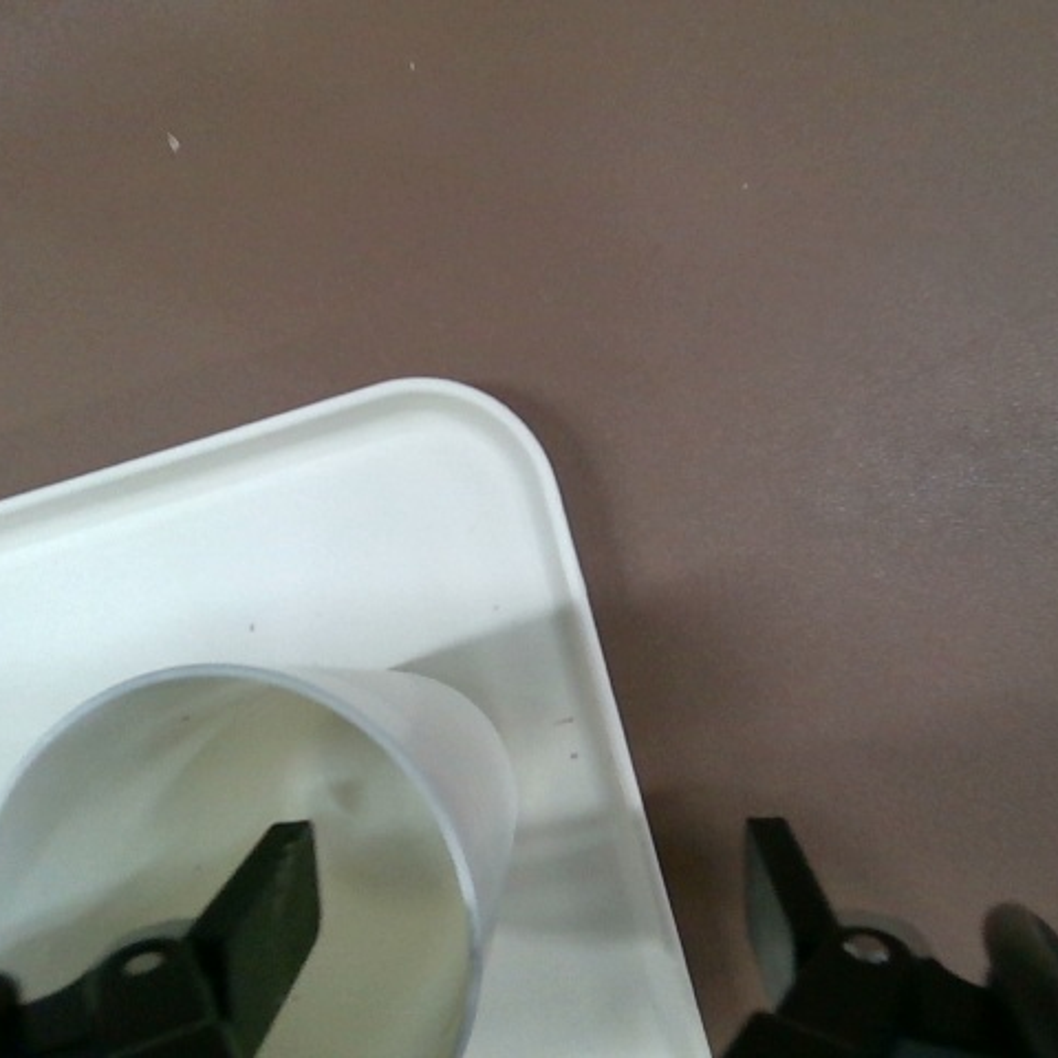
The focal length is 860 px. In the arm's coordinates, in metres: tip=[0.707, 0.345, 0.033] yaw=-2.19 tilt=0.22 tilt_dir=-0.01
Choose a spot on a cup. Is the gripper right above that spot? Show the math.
Cup: pixel (135, 805)
Spot straight below the gripper: (528, 843)
Gap right in the image ≈ -0.069 m
Gap up in the image ≈ 0.010 m
Image right, in the arm's axes = (cos(yaw), sin(yaw)) = (cos(-2.19), sin(-2.19)) = (-0.580, -0.814)
Image up, in the arm's axes = (-sin(yaw), cos(yaw)) = (0.814, -0.580)
Move = gap right * image right + gap up * image up = -0.069 * (-0.580, -0.814) + 0.010 * (0.814, -0.580) = (0.048, 0.050) m
Target = tip + move = (0.707, 0.345) + (0.048, 0.050) = (0.755, 0.395) m
Length of the move = sqrt(0.048^2 + 0.050^2) = 0.069 m
Lined up (within 0.02 m)? 0.069 >= 0.02, so no
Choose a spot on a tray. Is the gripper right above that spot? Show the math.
Tray: pixel (375, 527)
Spot straight below the gripper: (528, 843)
Gap right in the image ≈ -0.042 m
Gap up in the image ≈ 0.064 m
Image right, in the arm's axes = (cos(yaw), sin(yaw)) = (cos(-2.19), sin(-2.19)) = (-0.580, -0.814)
Image up, in the arm's axes = (-sin(yaw), cos(yaw)) = (0.814, -0.580)
Move = gap right * image right + gap up * image up = -0.042 * (-0.580, -0.814) + 0.064 * (0.814, -0.580) = (0.076, -0.003) m
Target = tip + move = (0.707, 0.345) + (0.076, -0.003) = (0.783, 0.342) m
Length of the move = sqrt(0.076^2 + (-0.003)^2) = 0.076 m
Lined up (within 0.02 m)? 0.076 >= 0.02, so no
